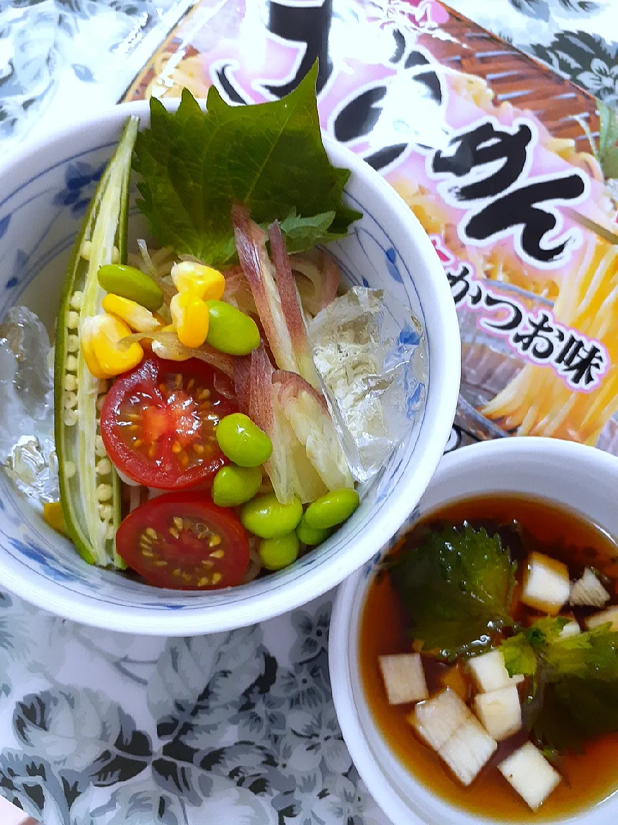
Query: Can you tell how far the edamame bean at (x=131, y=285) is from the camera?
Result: 8.3 in
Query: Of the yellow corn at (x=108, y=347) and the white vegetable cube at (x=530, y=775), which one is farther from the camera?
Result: the white vegetable cube
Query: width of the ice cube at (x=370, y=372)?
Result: 0.9 in
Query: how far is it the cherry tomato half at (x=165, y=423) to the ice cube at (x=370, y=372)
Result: 1.9 in
